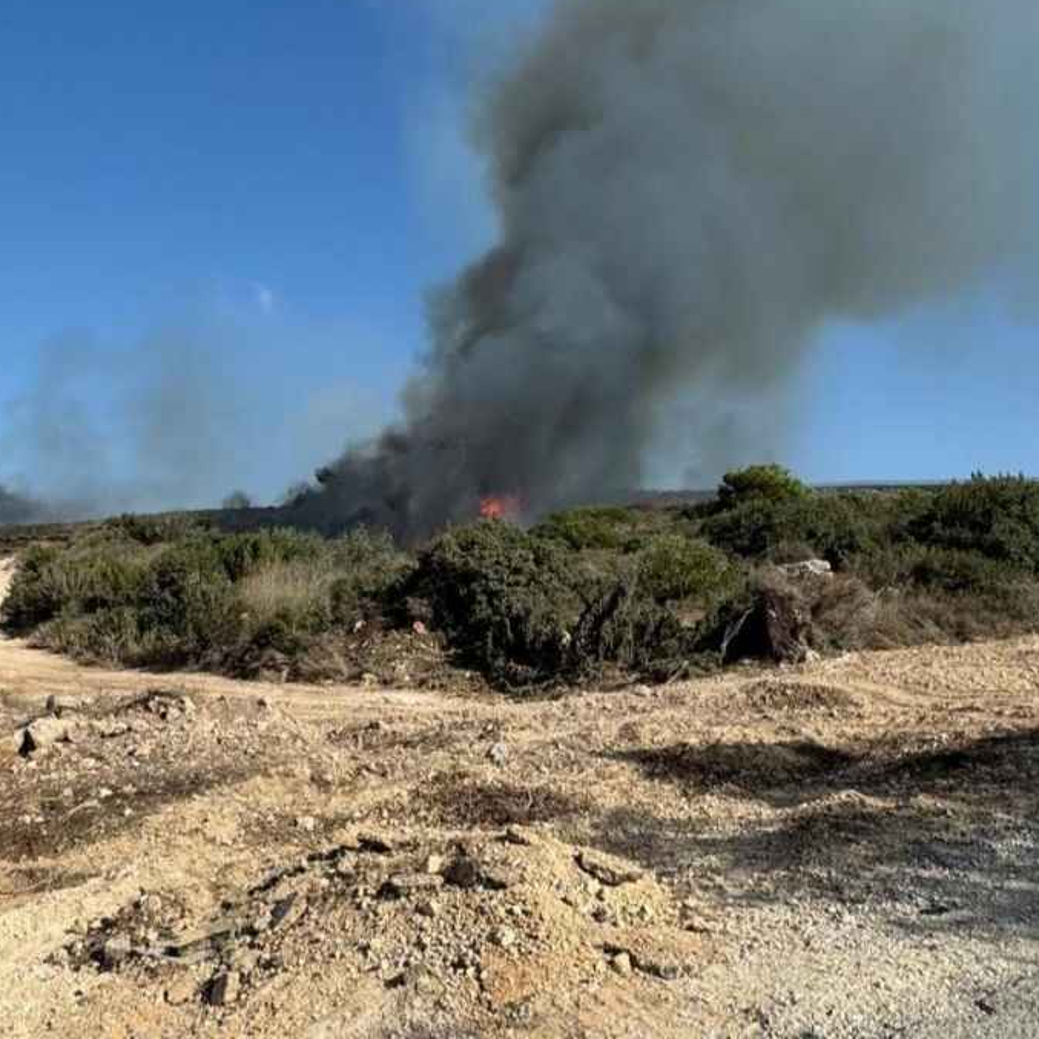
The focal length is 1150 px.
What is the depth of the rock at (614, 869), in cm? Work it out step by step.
Edge pixels: (574, 853), (643, 878)
True size ≈ 31.6 cm
Size in pixels = √((643 − 574)² + (878 − 853)²) = 73 px
Distance from the camera = focal length × true size ÷ size in pixels = 1150 × 31.6 ÷ 73 = 497.8 cm
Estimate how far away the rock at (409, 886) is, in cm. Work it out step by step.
Edge pixels: (376, 887), (443, 884)
True size ≈ 27.2 cm
Size in pixels = √((443 − 376)² + (887 − 884)²) = 67 px
Distance from the camera = focal length × true size ÷ size in pixels = 1150 × 27.2 ÷ 67 = 466.9 cm
